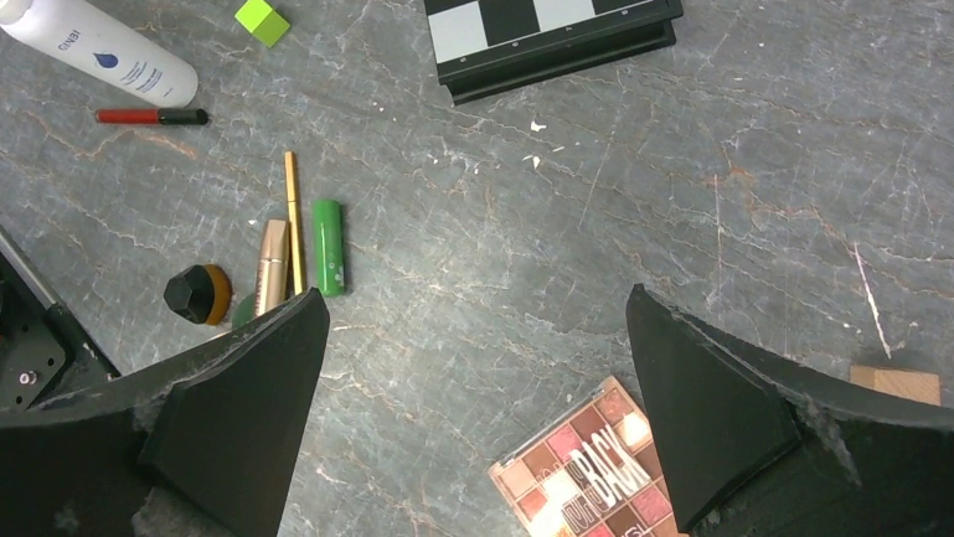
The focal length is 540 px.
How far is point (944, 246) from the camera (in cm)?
31.0
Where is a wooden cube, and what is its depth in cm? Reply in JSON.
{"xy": [909, 385], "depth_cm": 27.9}
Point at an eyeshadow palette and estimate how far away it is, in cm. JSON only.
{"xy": [581, 484], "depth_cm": 32.5}
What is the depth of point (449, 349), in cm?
36.5
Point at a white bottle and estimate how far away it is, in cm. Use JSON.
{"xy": [44, 15], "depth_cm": 32.4}
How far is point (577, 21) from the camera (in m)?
0.339
